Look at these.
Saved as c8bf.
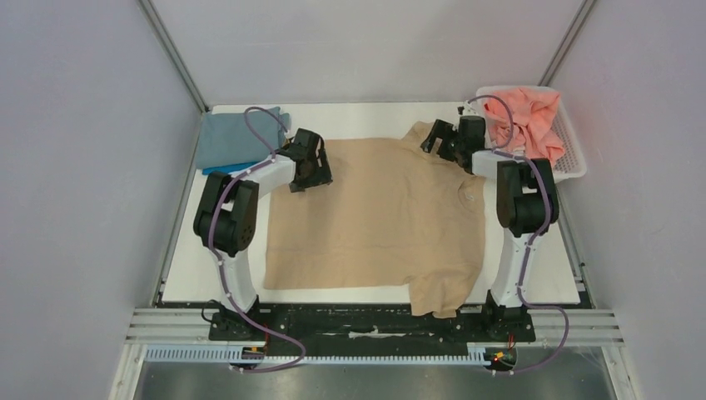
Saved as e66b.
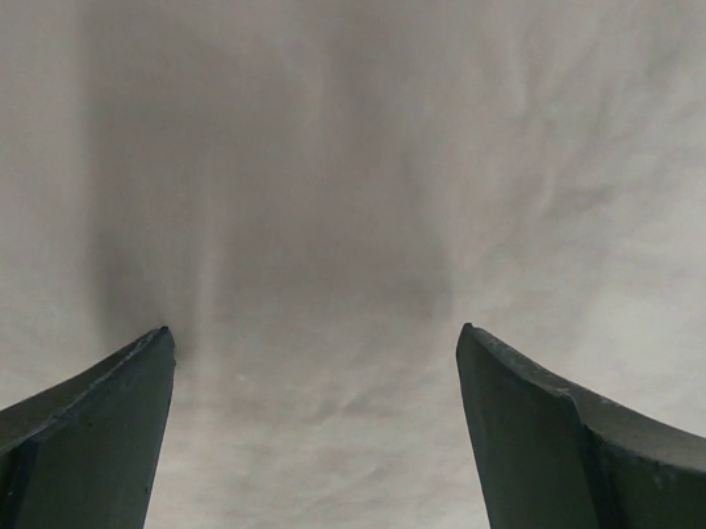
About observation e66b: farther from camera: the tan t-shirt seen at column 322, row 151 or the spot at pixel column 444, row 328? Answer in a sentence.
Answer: The spot at pixel column 444, row 328 is further.
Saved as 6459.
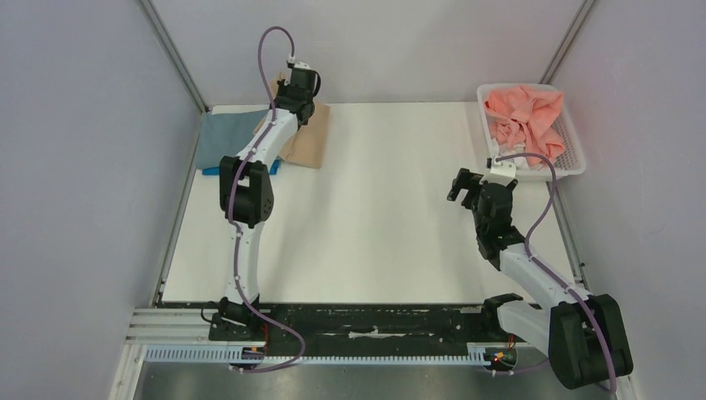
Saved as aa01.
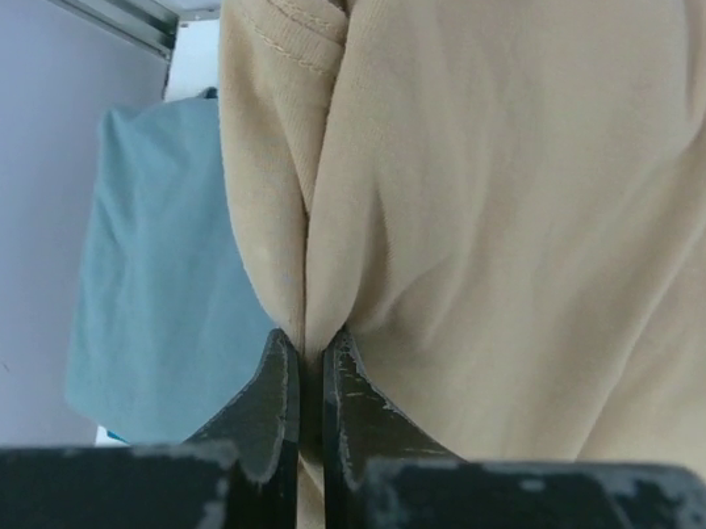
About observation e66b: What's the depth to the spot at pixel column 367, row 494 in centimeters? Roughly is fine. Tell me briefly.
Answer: 18 centimeters from the camera.
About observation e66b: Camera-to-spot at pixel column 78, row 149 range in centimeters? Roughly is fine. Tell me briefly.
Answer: 13 centimeters, roughly.
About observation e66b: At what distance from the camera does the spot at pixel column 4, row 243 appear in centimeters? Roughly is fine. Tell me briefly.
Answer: About 13 centimeters from the camera.
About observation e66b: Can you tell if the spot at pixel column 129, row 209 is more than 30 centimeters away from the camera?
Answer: no
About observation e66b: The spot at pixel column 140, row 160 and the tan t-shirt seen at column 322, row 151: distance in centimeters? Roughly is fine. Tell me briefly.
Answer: Around 4 centimeters.
